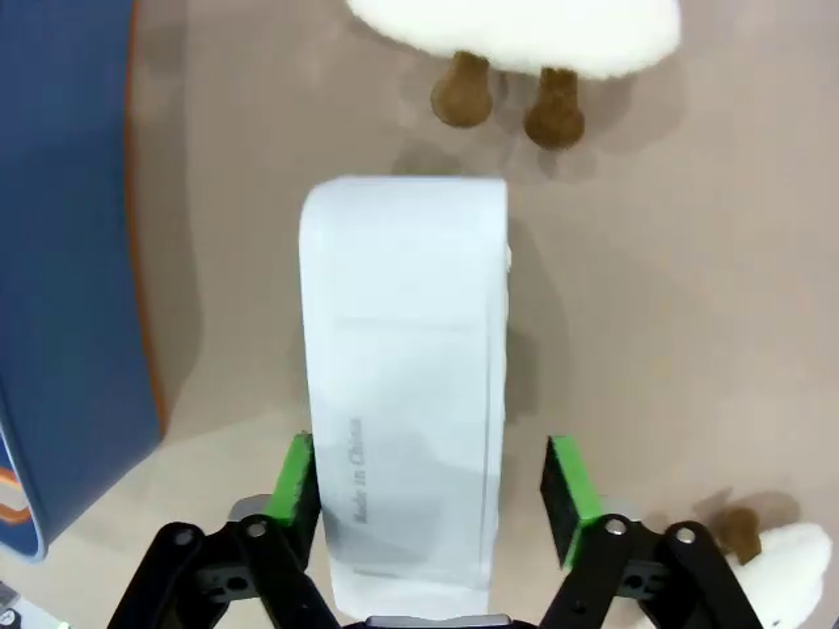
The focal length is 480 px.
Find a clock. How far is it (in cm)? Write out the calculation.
Pixel: (405, 380)
Edges: (310, 398), (504, 398)
Span in pixels = 504 - 310 = 194 px
True span ~ 4.5 cm
Distance = focal length * true span / span in pixels = 480 * 4.5 / 194 = 11.1 cm
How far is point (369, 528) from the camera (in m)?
0.115
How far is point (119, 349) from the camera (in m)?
0.176
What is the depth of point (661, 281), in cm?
15.2
